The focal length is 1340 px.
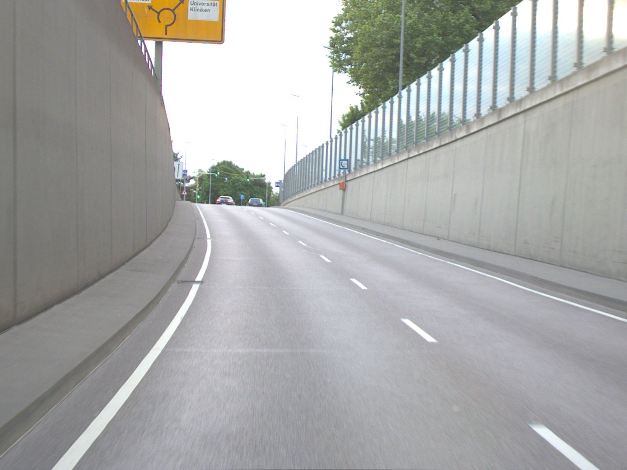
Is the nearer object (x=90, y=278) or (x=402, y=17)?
(x=90, y=278)

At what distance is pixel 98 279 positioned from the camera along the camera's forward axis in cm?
2050

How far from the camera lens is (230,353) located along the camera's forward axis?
1451 cm

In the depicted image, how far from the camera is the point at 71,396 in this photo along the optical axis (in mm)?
10778

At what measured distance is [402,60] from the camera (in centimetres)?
7073

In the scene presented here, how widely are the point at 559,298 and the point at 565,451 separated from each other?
51.9ft

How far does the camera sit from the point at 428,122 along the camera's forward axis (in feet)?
181

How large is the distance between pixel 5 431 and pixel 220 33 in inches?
1429

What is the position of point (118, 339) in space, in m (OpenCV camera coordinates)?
(-2.07, 1.10, 14.22)

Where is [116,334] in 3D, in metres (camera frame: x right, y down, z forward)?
(-2.16, 1.08, 14.69)

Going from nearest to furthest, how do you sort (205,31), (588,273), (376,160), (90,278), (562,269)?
(90,278) < (588,273) < (562,269) < (205,31) < (376,160)

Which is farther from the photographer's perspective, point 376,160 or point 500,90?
point 376,160

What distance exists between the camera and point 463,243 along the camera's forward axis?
144 ft

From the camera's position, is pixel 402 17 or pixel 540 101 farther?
pixel 402 17

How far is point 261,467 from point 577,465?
6.53 ft

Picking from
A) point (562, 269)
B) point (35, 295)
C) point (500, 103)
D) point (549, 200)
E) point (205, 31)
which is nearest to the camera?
point (35, 295)

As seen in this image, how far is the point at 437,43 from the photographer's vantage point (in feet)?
231

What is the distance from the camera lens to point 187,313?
19181mm

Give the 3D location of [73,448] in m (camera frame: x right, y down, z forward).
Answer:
(-1.55, 1.37, 8.66)

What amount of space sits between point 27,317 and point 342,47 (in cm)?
6565

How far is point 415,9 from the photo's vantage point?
71.7 m

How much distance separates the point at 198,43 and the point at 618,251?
21.2 meters

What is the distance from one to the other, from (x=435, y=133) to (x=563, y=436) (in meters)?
43.5
